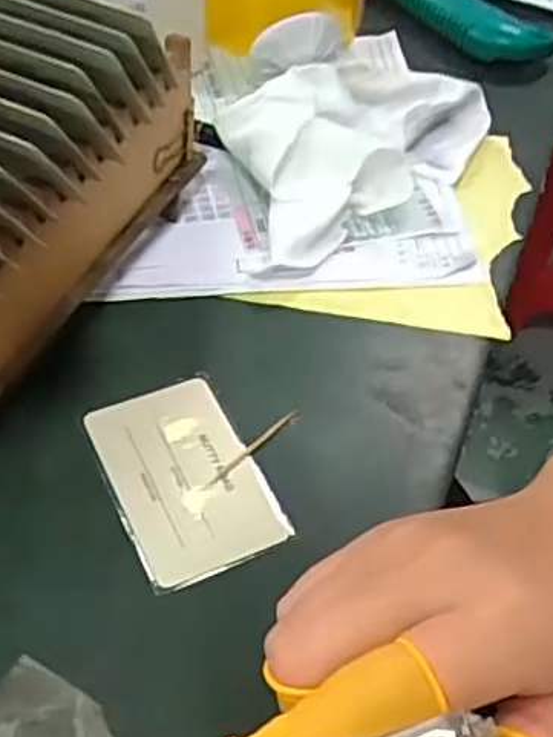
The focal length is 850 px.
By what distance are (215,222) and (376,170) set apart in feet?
0.268

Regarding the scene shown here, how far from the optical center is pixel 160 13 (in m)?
0.559

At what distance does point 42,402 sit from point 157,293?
0.077m

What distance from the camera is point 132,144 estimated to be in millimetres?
376

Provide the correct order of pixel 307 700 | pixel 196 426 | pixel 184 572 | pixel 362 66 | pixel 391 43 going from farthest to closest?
pixel 391 43
pixel 362 66
pixel 196 426
pixel 184 572
pixel 307 700

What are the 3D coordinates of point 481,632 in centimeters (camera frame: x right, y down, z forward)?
(4.8, 6.2, 19.7)

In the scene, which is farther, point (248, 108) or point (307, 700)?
point (248, 108)

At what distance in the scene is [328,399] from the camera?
1.199 ft

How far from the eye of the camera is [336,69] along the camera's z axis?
0.471 meters

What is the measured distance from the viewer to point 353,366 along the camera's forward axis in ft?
1.238

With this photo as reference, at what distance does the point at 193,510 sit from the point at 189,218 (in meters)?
0.167

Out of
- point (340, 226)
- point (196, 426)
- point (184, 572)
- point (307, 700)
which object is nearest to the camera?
point (307, 700)

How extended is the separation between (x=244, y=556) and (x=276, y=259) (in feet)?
0.496

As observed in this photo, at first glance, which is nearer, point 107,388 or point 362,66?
point 107,388

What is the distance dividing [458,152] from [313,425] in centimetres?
20.4

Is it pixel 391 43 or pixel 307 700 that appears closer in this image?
pixel 307 700

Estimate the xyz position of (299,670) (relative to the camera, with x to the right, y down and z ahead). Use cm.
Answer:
(0.6, 7.4, 20.4)

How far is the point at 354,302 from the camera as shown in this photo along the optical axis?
0.401m

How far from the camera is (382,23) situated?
0.539 meters

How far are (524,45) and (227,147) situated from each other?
0.686ft

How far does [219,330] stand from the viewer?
1.261ft

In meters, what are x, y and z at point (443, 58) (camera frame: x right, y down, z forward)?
(0.097, -0.179, 0.516)

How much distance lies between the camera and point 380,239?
42.4 centimetres
